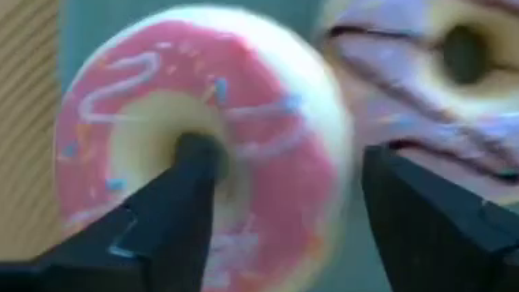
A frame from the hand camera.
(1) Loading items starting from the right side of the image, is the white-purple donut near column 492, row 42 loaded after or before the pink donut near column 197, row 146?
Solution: before
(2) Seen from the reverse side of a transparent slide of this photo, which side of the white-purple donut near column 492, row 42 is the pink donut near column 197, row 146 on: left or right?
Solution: right
